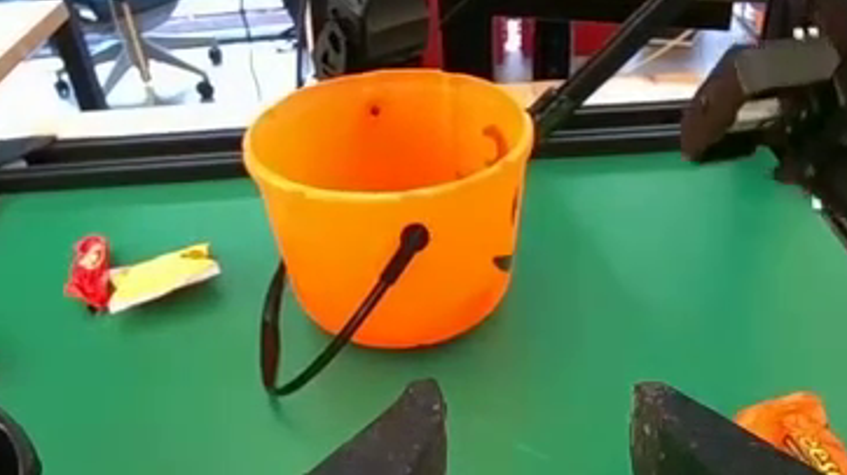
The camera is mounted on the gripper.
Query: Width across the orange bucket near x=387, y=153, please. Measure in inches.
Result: 5.8 inches.
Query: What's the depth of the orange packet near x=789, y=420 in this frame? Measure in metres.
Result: 0.410 metres.
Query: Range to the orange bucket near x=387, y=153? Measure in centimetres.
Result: 56.1 centimetres.
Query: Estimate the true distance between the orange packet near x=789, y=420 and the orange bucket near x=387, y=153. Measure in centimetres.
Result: 32.5 centimetres.
